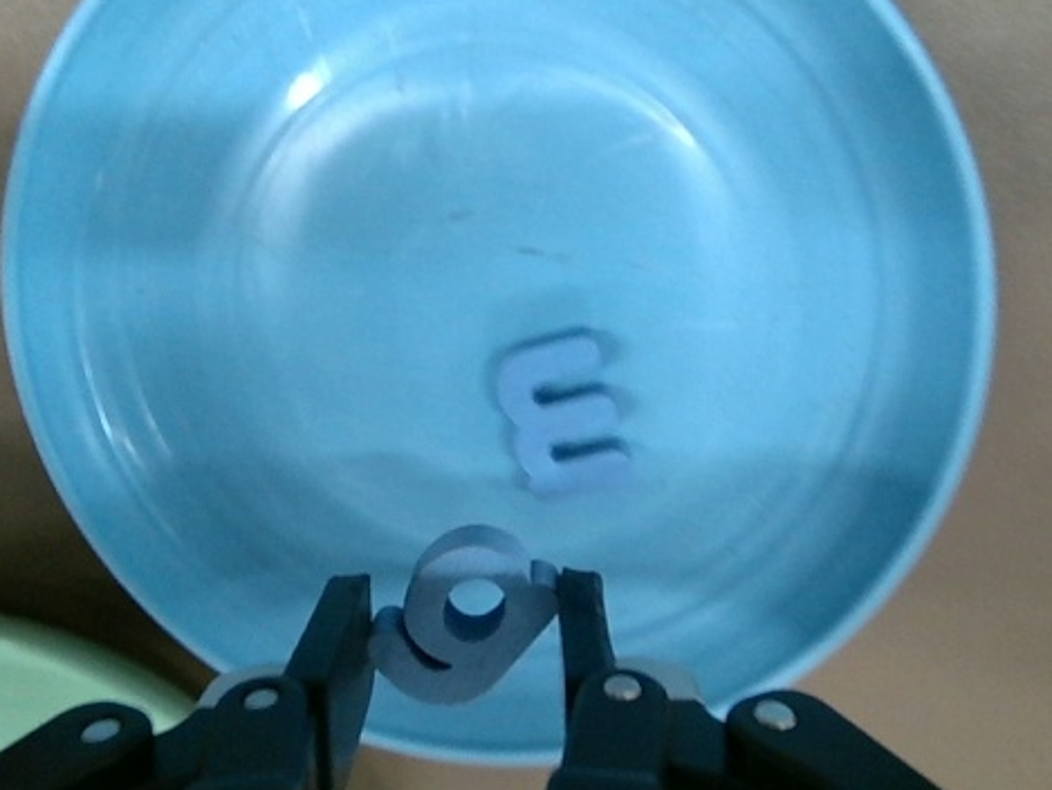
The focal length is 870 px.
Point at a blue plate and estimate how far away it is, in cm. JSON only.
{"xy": [465, 81], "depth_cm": 18.3}
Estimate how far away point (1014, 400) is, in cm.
19.4
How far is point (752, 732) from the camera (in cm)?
10.5
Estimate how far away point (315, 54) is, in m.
0.184
